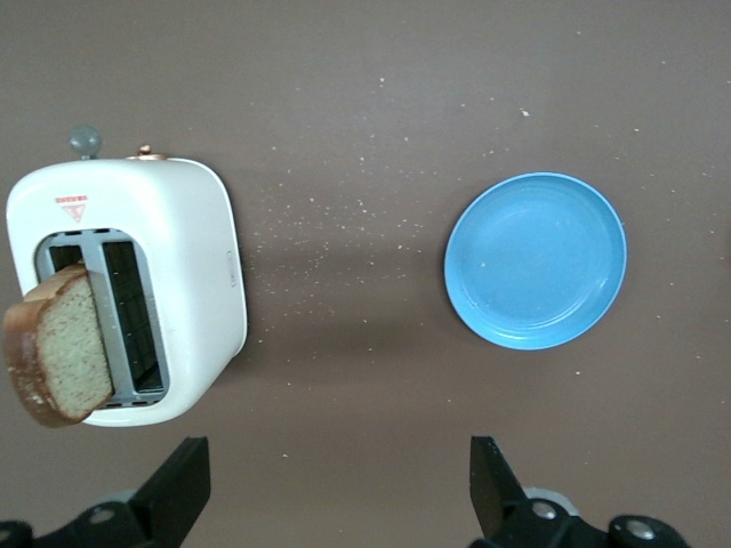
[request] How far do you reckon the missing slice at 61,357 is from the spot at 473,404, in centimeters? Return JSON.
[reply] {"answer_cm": 43}
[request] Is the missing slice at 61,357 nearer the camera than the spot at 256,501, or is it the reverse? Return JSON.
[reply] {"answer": "missing slice at 61,357"}
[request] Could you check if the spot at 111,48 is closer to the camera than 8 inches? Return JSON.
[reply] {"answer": false}
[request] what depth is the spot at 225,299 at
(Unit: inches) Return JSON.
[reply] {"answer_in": 17}
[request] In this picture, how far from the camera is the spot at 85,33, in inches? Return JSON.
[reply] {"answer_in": 18}
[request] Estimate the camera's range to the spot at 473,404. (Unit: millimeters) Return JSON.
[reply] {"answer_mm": 548}
